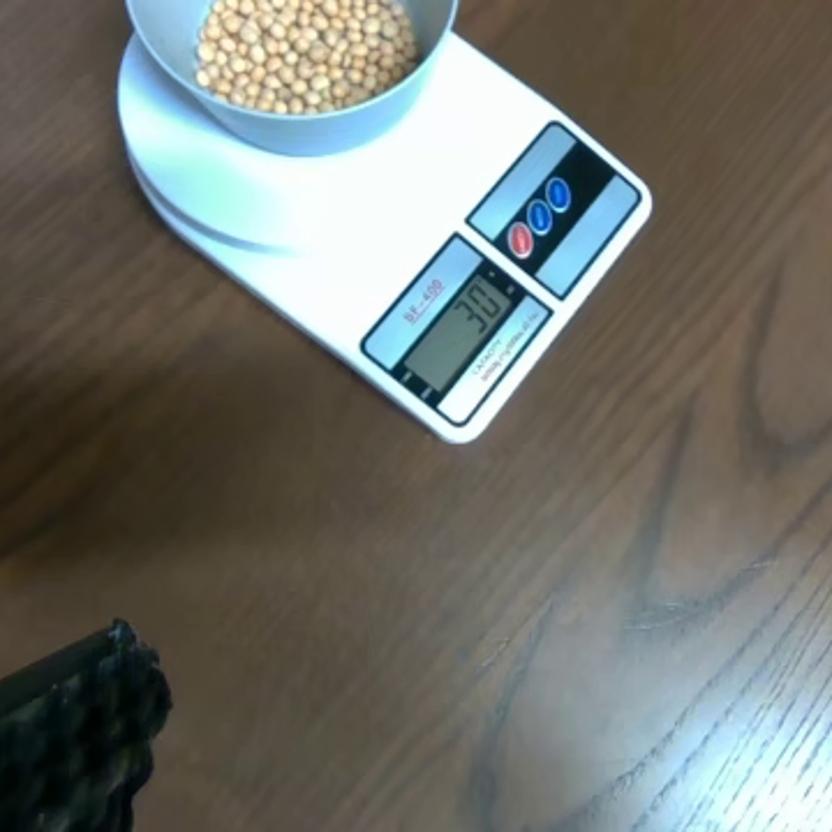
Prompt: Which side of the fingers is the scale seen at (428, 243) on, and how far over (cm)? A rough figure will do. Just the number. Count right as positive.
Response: -4

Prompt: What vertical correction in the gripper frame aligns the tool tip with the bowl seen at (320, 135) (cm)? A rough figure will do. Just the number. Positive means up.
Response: 4

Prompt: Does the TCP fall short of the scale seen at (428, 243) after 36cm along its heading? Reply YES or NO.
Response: NO.

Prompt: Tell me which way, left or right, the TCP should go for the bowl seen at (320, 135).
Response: left

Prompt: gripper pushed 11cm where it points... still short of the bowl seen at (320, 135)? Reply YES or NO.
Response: YES.

